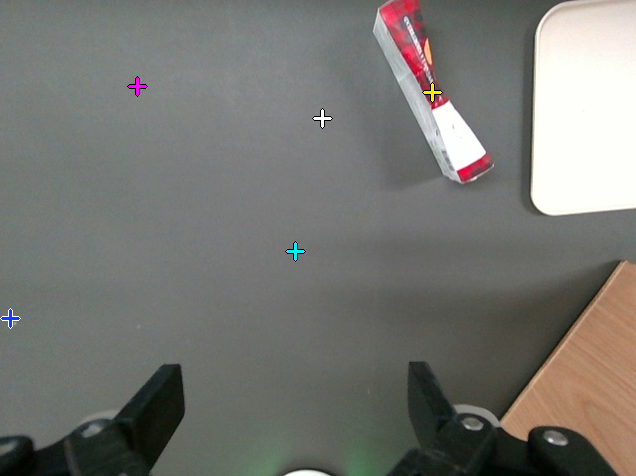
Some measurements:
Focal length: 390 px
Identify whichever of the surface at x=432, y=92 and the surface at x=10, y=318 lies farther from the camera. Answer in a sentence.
Comparing the surface at x=432, y=92 with the surface at x=10, y=318, the object at greater depth is the surface at x=10, y=318.
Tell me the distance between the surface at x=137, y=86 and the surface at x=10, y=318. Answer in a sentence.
The estimated distance from the surface at x=10, y=318 to the surface at x=137, y=86 is 44.3 centimetres.
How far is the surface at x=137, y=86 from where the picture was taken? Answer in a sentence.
Relative to the camera, the surface at x=137, y=86 sits at a depth of 53.0 centimetres.
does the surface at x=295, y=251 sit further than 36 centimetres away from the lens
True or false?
true
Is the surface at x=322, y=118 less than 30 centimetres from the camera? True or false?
false
